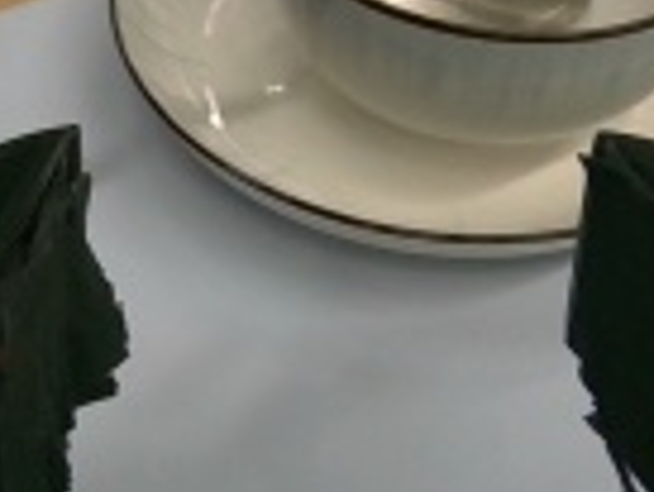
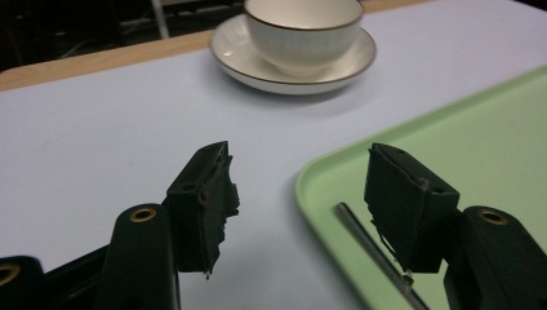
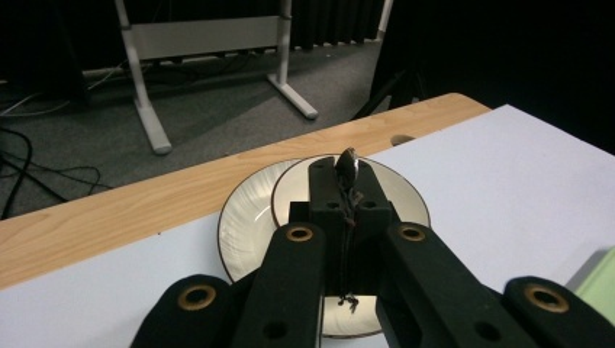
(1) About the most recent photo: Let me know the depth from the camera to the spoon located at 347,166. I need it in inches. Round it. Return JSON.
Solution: {"value_in": 4}
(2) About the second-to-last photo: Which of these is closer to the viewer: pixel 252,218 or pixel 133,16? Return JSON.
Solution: {"value": "pixel 252,218"}
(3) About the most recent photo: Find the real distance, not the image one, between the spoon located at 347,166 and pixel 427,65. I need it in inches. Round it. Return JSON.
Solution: {"value_in": 57}
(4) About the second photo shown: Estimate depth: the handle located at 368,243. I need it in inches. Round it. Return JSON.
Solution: {"value_in": 7}
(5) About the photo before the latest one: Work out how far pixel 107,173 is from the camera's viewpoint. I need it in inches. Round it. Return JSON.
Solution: {"value_in": 9}
